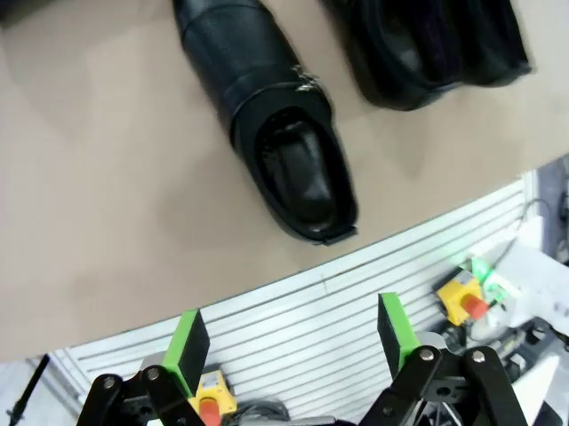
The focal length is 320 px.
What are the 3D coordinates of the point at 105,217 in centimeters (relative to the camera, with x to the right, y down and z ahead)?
(-17.4, 0.0, 27.8)

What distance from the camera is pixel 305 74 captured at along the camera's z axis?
21.3 centimetres

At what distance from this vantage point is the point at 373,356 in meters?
0.59

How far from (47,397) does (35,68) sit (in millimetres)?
1867

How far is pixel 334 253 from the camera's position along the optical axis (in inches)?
13.46

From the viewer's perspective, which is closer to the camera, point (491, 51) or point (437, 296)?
point (491, 51)

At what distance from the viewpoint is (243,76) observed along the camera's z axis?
0.20m

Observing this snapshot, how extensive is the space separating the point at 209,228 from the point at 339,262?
0.857ft

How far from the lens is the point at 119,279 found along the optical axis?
29.8 cm

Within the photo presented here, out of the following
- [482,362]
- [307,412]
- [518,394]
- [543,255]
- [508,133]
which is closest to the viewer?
[482,362]

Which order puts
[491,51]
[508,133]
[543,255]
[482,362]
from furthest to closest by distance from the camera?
[543,255]
[508,133]
[491,51]
[482,362]

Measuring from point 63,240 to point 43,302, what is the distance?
88 millimetres

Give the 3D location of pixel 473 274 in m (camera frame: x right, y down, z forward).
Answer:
(0.348, 0.105, 0.524)

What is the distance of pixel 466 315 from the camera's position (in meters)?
0.52

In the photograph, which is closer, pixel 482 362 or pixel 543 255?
pixel 482 362

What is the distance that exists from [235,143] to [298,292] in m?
0.34

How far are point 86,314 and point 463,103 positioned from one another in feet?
1.63

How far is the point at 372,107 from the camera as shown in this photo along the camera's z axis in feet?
1.01

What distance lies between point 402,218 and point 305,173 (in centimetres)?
17.2

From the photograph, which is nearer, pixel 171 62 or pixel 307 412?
pixel 171 62

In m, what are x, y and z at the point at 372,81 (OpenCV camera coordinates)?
(0.077, -0.122, 0.263)

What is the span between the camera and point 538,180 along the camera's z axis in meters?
0.57

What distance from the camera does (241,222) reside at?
31.1cm
